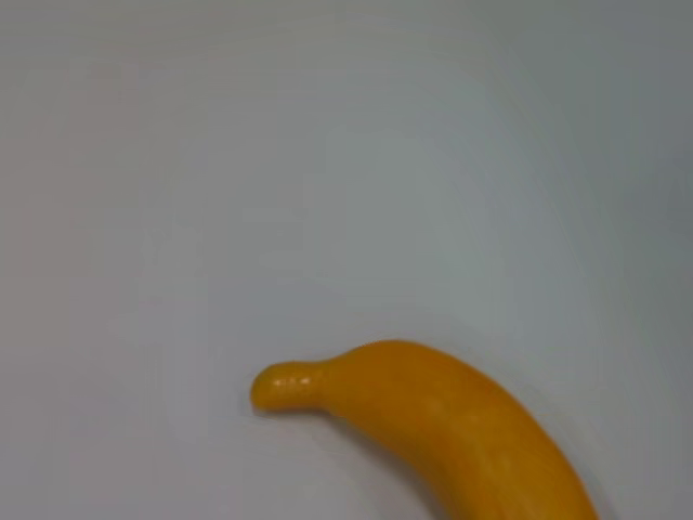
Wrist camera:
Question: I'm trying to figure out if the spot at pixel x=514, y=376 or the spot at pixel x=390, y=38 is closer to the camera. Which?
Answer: the spot at pixel x=514, y=376

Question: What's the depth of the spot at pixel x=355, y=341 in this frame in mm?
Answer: about 249 millimetres

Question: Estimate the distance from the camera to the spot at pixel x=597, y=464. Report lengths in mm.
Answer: about 215 millimetres

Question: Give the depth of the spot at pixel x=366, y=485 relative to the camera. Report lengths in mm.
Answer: about 213 millimetres

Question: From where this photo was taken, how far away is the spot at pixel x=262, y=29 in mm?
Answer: about 397 millimetres

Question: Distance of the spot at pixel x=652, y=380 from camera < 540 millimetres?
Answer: yes

